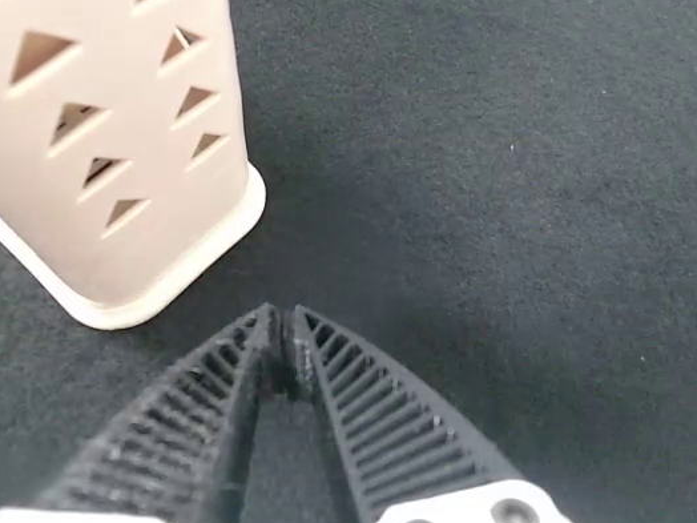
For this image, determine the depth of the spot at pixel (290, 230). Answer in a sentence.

From the lens, the spot at pixel (290, 230) is about 18.6 cm away.

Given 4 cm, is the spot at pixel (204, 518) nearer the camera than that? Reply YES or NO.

NO

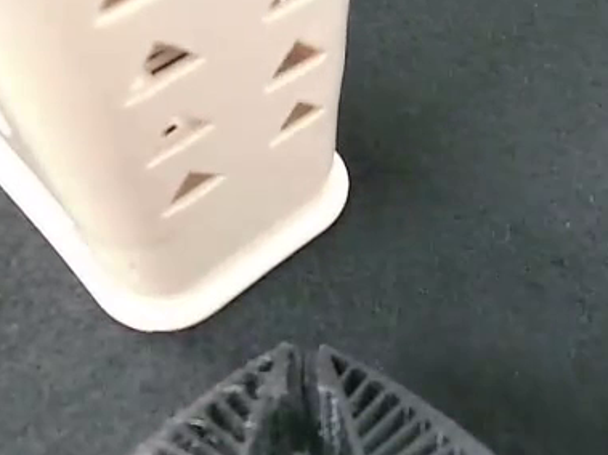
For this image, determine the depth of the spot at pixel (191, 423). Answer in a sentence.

From the lens, the spot at pixel (191, 423) is about 11.0 cm away.

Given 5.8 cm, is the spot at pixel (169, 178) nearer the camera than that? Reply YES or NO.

NO

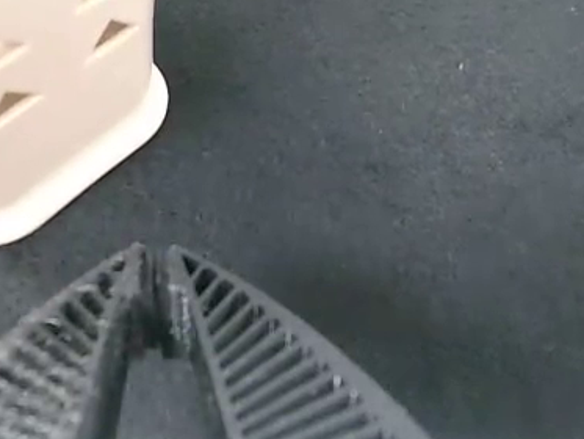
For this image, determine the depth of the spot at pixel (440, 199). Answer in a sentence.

From the lens, the spot at pixel (440, 199) is about 18.7 cm away.

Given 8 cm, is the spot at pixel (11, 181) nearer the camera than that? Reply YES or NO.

NO

